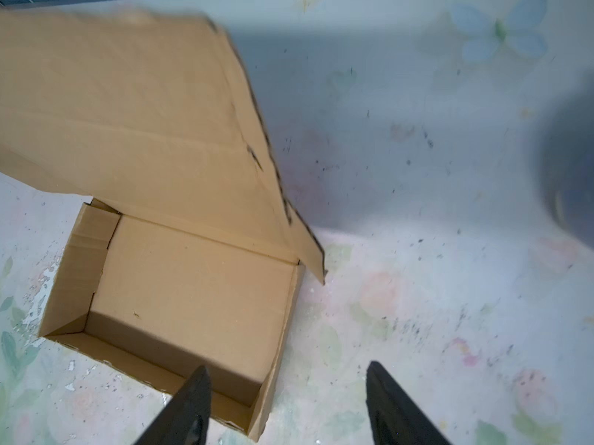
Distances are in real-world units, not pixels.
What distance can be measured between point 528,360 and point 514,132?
227 mm

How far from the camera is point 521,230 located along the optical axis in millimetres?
278

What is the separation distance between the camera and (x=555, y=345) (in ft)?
0.827

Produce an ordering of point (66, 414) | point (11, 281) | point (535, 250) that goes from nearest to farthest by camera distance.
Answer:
point (535, 250)
point (66, 414)
point (11, 281)

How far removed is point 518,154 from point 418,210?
0.121 metres

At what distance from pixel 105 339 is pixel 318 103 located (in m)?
0.412

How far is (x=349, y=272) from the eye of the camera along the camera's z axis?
0.961ft

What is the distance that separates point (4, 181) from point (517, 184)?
0.749 metres

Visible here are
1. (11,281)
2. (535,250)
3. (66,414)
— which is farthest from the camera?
(11,281)

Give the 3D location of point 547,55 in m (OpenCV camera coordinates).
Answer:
(0.288, -0.182, 0.315)

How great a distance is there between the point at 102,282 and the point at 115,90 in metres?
0.357

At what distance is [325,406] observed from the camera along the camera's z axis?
0.874 feet

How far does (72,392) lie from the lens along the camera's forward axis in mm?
311

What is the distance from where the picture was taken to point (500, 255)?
27.6 cm

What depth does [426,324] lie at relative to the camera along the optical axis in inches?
10.66

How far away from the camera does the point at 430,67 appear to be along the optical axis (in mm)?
333

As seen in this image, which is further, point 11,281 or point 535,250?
point 11,281

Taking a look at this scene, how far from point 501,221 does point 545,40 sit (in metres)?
0.214

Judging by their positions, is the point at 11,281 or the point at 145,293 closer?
the point at 145,293

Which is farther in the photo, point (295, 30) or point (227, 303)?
point (295, 30)

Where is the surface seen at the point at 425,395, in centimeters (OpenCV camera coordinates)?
(13.0, 16.6, 25.7)

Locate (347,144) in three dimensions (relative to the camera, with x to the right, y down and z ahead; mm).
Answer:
(63, -92, 327)

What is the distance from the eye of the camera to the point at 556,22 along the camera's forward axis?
1.056ft
